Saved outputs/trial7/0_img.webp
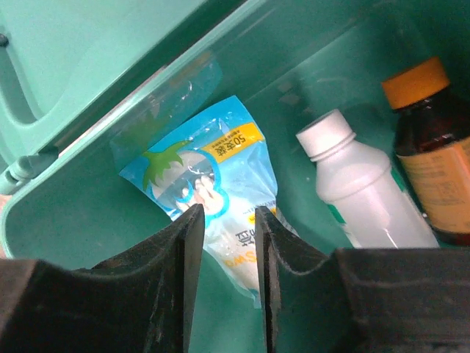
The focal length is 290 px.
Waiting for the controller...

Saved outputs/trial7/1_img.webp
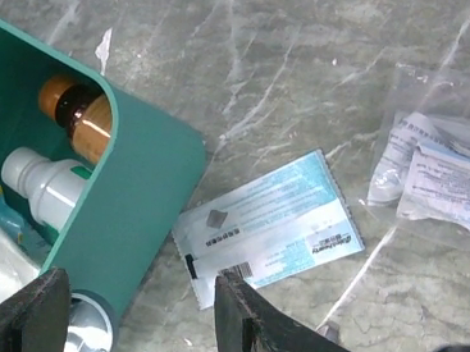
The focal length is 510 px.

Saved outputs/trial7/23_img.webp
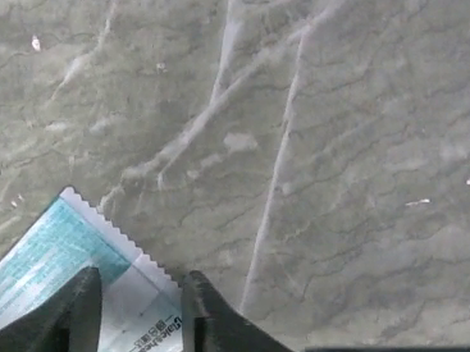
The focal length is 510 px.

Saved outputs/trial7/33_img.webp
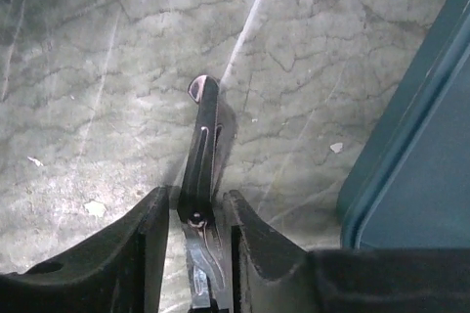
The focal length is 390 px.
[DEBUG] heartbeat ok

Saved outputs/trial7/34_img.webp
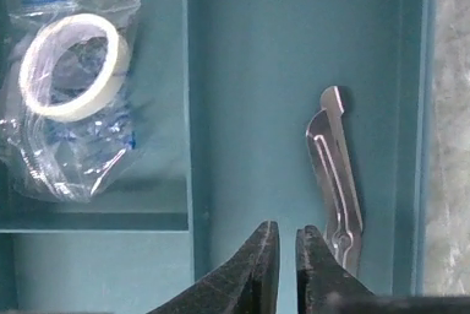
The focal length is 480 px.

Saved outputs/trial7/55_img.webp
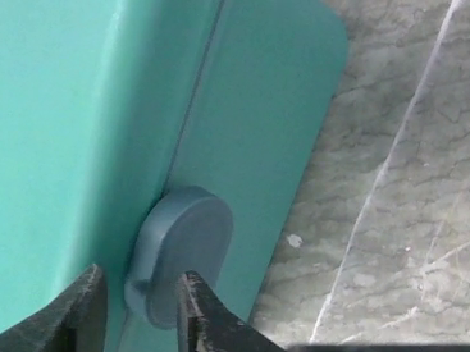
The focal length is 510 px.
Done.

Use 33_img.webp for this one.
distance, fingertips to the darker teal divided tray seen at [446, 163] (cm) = 9.3
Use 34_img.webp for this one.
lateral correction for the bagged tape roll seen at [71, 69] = left
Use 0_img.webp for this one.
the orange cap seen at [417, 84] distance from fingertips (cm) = 11.0
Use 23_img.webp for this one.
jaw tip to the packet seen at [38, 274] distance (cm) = 3.4
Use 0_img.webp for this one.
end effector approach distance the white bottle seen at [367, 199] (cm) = 0.7
